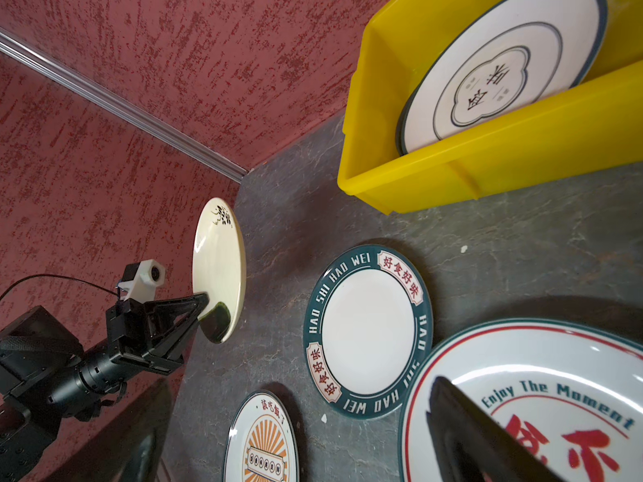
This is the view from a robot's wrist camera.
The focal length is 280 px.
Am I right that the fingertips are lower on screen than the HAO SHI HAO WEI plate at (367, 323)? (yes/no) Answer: Yes.
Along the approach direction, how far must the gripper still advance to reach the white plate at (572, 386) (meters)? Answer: 0.060
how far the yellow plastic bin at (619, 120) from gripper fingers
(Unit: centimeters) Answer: 23.7
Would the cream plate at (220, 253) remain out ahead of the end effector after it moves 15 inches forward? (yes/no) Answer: No.
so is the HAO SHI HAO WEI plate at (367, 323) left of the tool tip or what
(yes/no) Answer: No.
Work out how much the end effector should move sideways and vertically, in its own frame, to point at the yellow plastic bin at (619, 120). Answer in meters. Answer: right: 0.193, then up: 0.075
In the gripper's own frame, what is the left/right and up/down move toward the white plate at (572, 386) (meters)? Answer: right: 0.180, then down: 0.072
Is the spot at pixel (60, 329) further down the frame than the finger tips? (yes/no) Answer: No.
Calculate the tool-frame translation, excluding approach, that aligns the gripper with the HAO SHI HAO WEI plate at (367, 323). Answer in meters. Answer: right: 0.082, then down: 0.138
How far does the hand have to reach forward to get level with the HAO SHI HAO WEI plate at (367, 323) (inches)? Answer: 7.4
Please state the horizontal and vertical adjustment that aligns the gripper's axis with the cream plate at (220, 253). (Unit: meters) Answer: left: 0.098, then down: 0.080
